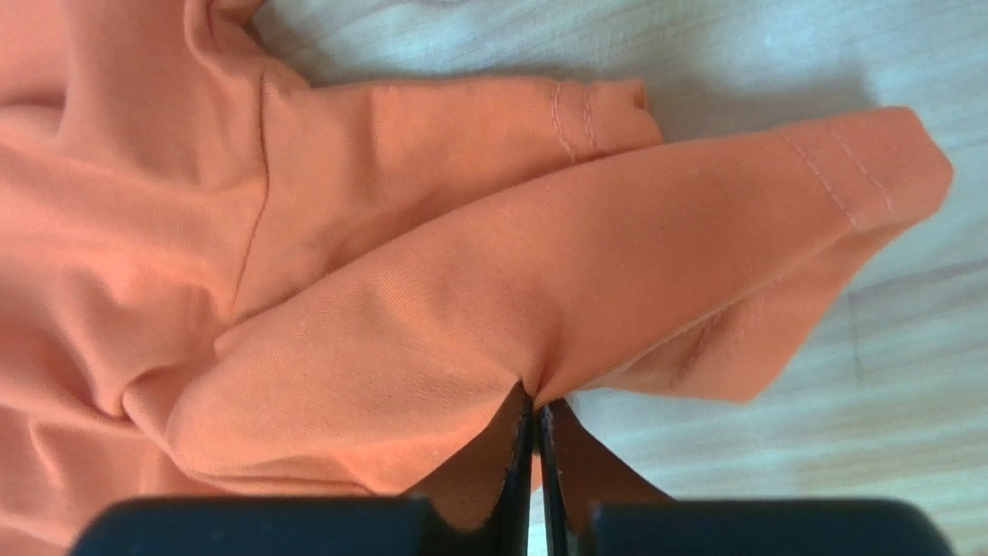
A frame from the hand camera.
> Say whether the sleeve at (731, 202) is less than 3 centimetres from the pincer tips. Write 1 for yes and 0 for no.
0
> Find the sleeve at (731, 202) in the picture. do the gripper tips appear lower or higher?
lower
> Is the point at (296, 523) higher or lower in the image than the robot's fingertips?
lower
